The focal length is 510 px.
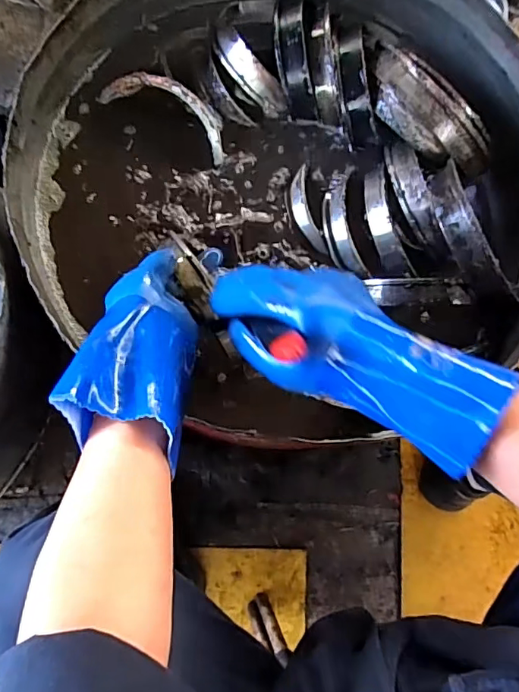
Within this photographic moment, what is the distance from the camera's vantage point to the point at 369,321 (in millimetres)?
351

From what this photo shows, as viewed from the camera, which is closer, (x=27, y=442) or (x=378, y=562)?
(x=27, y=442)

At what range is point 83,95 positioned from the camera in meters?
0.601

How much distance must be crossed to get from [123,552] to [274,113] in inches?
20.33

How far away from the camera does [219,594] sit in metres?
0.813

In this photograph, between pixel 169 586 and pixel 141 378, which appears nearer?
pixel 169 586

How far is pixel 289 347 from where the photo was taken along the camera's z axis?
346mm

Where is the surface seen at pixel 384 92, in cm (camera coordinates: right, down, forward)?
(14.0, -28.3, 56.9)

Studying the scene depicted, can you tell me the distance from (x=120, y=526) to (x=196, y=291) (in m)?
0.250

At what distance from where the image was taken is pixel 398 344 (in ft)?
1.127

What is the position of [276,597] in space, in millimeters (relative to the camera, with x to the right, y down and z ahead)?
(28, 407, 821)

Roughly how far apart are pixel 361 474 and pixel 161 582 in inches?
23.10

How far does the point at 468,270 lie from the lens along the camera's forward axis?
524mm

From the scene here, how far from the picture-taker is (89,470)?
35.5cm

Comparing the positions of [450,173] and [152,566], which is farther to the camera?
[450,173]

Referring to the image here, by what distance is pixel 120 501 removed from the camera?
0.329m

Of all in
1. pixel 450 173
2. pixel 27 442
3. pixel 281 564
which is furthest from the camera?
pixel 281 564

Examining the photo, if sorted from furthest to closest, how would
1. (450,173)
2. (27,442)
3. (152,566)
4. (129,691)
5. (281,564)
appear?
(281,564), (27,442), (450,173), (152,566), (129,691)

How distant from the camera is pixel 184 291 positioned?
19.91 inches

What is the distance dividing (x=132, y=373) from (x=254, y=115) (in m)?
0.385

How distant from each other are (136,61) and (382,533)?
789mm

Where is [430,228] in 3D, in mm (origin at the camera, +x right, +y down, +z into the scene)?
(196, -135, 582)

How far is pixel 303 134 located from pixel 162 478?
44.4 cm
